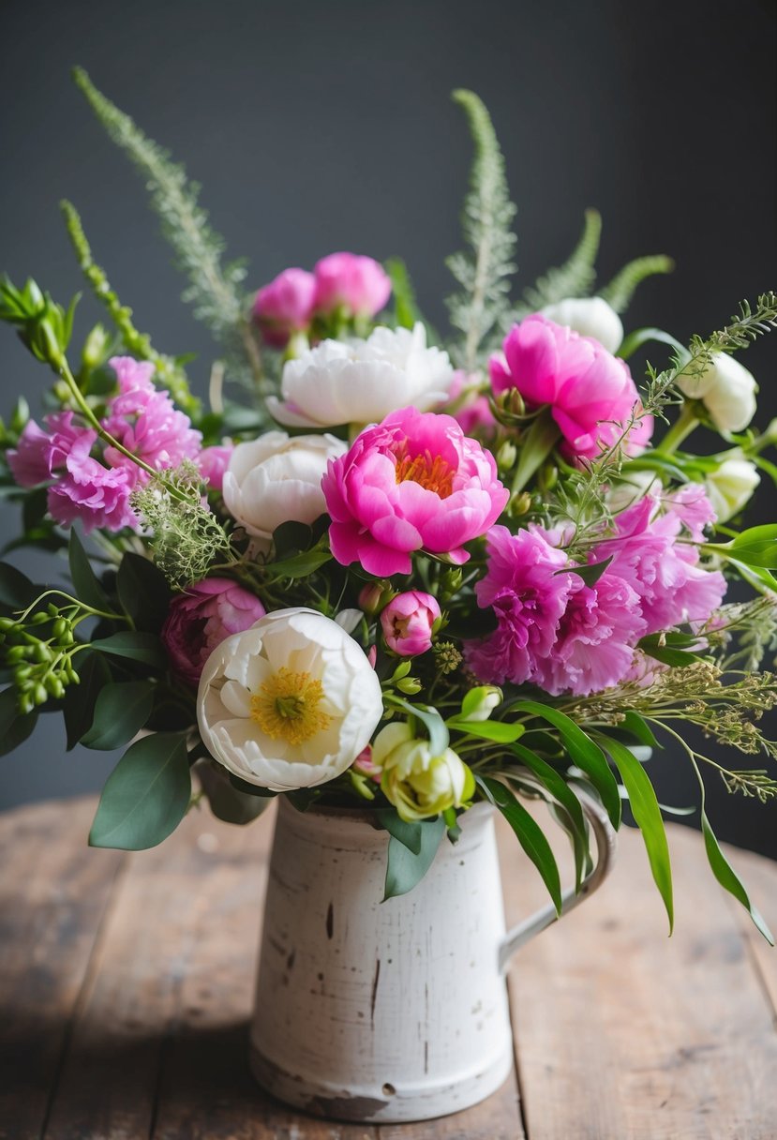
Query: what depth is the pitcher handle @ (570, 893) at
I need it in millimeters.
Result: 1036
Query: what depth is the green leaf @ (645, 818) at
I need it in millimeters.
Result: 925
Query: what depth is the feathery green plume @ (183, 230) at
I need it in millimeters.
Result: 1175
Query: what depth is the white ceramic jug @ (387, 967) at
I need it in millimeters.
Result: 1003
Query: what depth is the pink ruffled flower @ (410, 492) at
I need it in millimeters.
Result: 866
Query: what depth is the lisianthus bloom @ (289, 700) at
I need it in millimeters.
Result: 872
